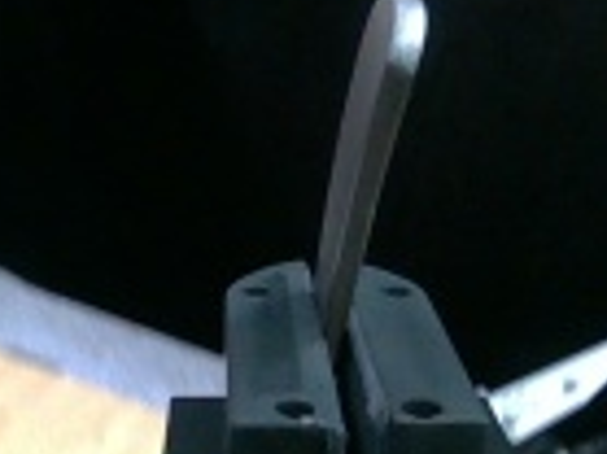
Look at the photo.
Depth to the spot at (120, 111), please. 4.7 feet.
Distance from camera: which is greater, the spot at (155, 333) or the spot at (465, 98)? The spot at (155, 333).
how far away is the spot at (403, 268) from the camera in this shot 4.3 feet.
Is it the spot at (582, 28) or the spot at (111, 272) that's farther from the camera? The spot at (111, 272).
